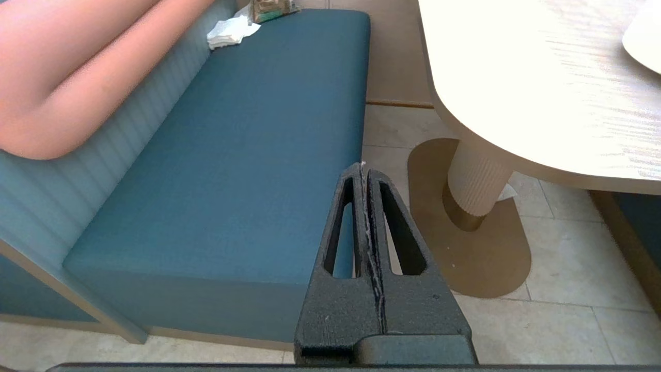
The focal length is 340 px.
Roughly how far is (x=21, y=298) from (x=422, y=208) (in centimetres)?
116.1

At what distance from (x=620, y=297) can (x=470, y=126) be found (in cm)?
111.9

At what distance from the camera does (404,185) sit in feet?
4.400

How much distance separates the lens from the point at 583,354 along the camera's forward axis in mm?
974

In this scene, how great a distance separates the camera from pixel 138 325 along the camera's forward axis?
830mm

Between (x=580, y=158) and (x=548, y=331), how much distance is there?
35.54 inches

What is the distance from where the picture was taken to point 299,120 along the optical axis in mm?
838

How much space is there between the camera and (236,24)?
4.017 ft

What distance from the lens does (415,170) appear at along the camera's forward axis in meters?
1.388

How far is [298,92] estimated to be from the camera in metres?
0.923

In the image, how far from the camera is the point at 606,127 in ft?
1.268

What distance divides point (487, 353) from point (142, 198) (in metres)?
0.999

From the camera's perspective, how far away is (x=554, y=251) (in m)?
1.188

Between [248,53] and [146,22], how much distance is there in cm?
40.6

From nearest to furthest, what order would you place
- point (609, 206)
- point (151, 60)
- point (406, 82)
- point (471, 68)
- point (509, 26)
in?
1. point (471, 68)
2. point (509, 26)
3. point (151, 60)
4. point (609, 206)
5. point (406, 82)

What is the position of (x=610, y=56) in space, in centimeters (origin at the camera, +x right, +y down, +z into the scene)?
(41.6, -19.8, 50.6)

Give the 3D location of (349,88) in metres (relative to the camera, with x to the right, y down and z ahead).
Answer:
(0.046, -0.282, 0.945)

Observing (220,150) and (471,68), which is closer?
(471,68)

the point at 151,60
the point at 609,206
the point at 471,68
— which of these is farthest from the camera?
the point at 609,206

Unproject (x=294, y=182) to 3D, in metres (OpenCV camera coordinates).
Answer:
(-0.080, -0.014, 0.696)

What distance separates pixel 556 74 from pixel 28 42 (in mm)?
728

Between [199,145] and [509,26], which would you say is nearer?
[509,26]
